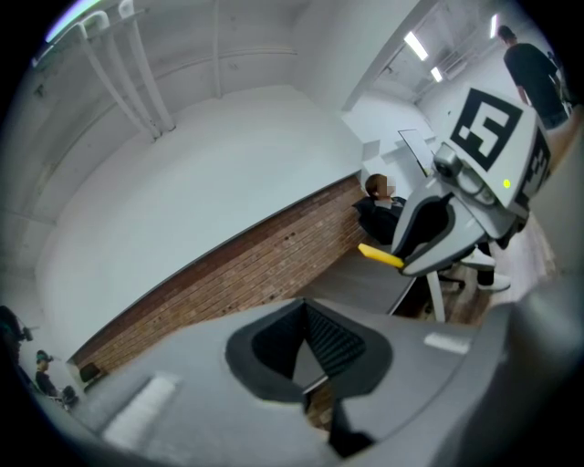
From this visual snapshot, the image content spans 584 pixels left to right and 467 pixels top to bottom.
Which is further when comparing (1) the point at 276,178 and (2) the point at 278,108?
(2) the point at 278,108

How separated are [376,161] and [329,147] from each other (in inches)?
24.36

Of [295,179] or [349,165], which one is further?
[349,165]

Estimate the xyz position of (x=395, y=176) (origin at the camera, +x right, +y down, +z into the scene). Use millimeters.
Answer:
(1296, -717, 1521)

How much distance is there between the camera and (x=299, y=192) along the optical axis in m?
1.15

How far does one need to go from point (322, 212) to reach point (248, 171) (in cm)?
77.8

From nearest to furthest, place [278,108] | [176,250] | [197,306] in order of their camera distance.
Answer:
[176,250], [197,306], [278,108]

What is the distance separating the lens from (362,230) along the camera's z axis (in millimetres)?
1429

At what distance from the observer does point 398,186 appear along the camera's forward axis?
1.49 m

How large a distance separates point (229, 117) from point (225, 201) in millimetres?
956

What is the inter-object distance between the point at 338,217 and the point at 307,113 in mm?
1283

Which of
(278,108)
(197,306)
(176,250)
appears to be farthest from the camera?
(278,108)

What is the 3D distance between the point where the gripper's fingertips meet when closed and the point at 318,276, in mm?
1125

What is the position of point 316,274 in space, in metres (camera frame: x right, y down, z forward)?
(0.174, 0.394, 1.212)

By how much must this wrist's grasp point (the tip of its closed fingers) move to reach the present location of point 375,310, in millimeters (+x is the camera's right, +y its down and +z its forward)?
(329, 290, 387)

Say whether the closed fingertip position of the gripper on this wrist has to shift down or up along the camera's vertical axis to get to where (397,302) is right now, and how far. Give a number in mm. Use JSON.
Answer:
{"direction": "down", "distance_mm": 249}

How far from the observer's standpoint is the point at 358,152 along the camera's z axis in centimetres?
132.1

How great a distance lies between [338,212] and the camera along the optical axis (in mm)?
1384

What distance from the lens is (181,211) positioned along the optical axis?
879mm

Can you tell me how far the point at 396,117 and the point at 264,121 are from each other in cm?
287.3

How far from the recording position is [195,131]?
38.73 inches

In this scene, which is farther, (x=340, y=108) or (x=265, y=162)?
(x=340, y=108)

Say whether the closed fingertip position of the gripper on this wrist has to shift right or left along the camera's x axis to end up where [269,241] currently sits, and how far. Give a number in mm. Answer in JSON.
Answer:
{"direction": "left", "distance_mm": 240}

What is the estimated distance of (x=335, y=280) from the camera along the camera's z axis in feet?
3.09

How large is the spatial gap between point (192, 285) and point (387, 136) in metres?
3.10

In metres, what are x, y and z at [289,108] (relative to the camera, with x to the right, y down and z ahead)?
(-0.084, -1.409, 1.283)

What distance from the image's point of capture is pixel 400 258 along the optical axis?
0.507ft
